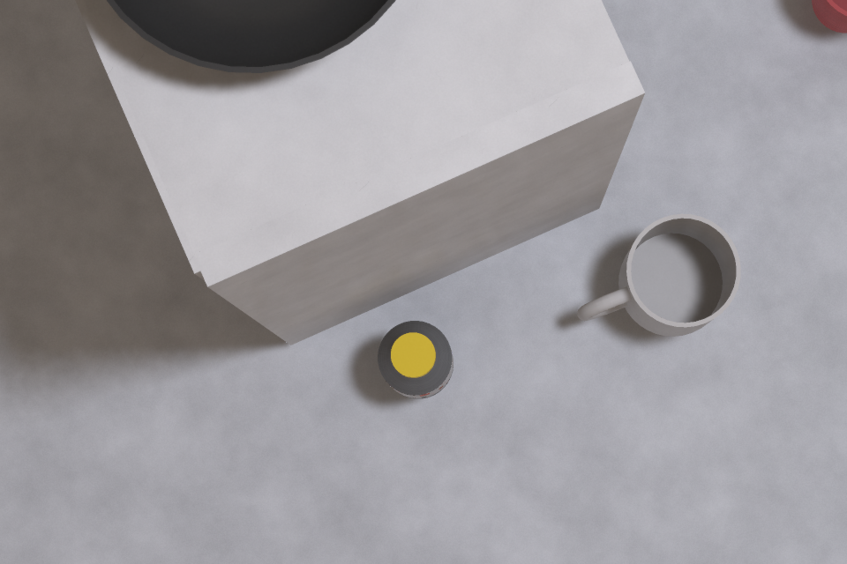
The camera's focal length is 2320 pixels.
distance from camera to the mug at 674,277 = 1.7 m
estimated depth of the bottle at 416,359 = 1.6 m
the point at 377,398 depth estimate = 1.7 m
